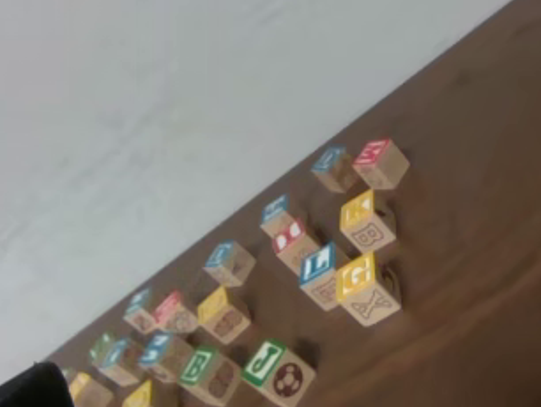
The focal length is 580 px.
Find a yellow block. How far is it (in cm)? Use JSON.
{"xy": [356, 276], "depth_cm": 36.2}
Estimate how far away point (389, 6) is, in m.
0.563
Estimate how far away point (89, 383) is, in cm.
51.7
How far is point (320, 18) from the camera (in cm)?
56.2
